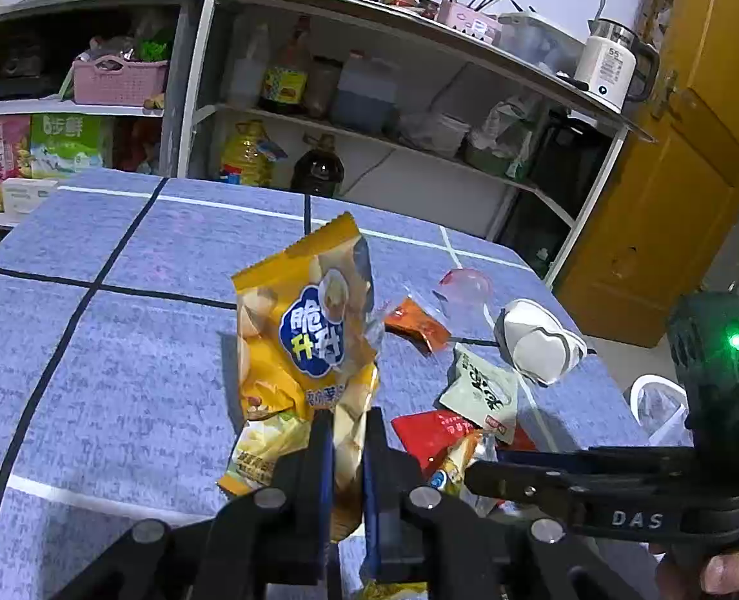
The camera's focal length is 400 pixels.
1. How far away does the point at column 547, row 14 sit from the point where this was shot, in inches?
I'd say 38.4 inches.
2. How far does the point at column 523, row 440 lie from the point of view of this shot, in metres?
Estimated at 0.245 metres.
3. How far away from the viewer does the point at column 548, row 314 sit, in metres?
About 0.355 metres from the camera.
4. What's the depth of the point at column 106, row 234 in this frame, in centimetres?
That's 28.2 centimetres.
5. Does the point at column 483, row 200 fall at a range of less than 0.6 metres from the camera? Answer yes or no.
no
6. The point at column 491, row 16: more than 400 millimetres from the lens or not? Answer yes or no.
yes
